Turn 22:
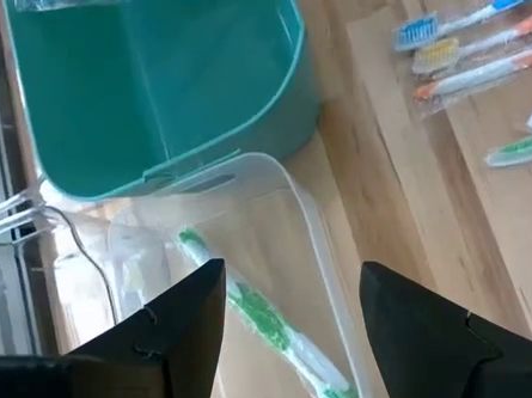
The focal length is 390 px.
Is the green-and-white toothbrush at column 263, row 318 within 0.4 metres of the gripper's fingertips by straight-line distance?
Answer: Yes
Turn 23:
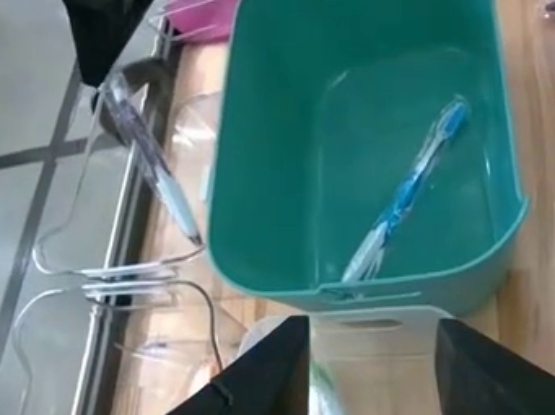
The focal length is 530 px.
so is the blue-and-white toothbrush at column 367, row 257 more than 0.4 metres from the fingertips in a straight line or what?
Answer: No
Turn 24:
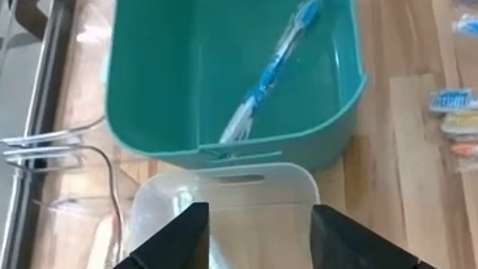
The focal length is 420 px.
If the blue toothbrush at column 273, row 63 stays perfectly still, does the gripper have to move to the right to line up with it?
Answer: Yes
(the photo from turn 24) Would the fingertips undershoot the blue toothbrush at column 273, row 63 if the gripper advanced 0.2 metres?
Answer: Yes
